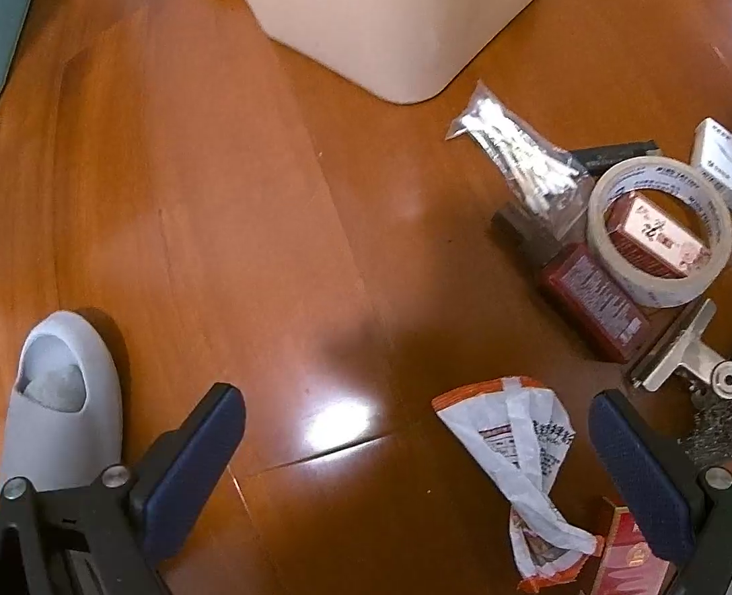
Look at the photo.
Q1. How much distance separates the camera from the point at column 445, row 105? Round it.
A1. ~24 cm

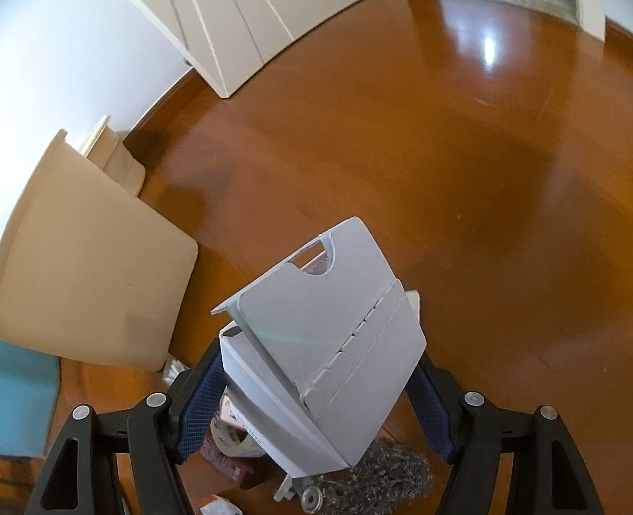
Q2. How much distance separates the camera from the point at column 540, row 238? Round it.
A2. ~20 cm

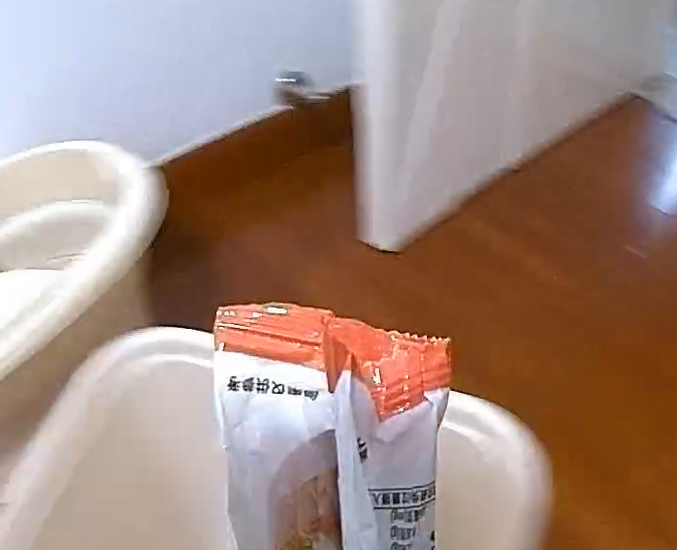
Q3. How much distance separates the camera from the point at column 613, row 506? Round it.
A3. ~45 cm

